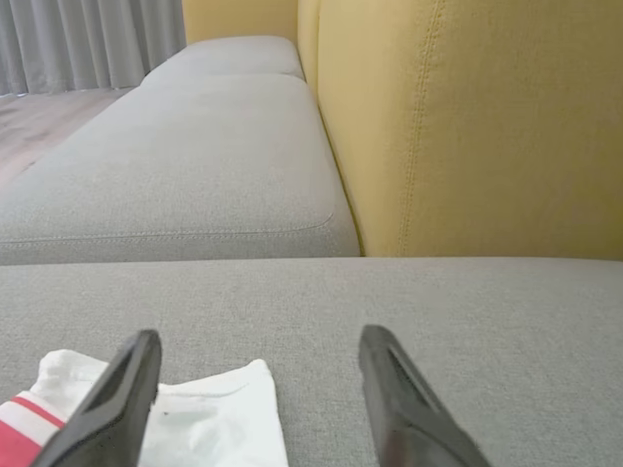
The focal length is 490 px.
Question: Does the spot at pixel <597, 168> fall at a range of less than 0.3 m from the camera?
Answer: nope

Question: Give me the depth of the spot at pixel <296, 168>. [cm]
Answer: approx. 77.4 cm

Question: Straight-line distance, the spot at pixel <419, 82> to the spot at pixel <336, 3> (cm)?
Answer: approx. 65.8 cm

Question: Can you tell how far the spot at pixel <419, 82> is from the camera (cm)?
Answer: approx. 52.8 cm

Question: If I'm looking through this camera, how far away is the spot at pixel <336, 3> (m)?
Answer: approx. 1.099 m

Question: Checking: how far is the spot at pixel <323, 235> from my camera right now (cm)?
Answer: approx. 64.7 cm

